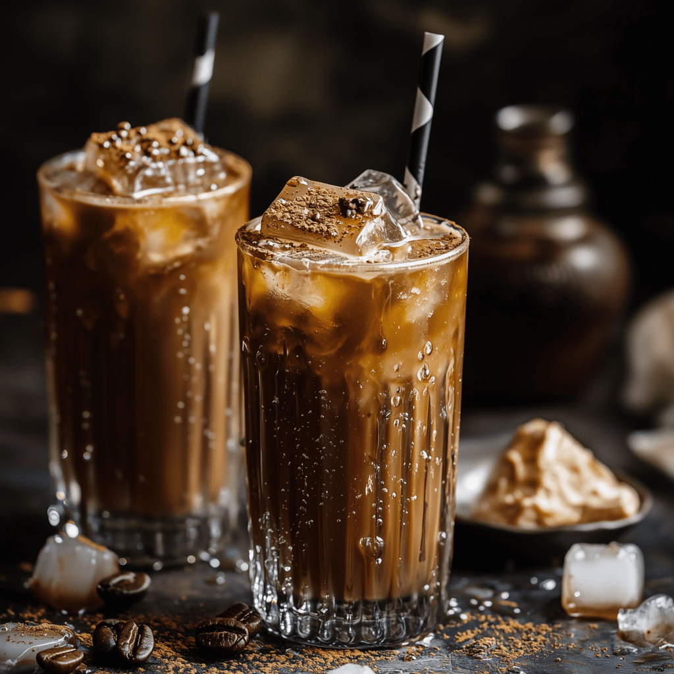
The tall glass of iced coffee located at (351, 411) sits 43.6 cm from the camera.
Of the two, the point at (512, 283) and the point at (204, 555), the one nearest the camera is the point at (204, 555).
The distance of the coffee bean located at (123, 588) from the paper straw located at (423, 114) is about 17.1 cm.
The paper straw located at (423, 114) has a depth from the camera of 44.9 cm.
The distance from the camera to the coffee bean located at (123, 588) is 47.1 cm.
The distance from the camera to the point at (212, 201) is 48.8 cm.
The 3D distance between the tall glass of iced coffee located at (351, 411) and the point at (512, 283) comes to 21.1 cm.
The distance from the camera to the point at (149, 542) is 51.1 cm.
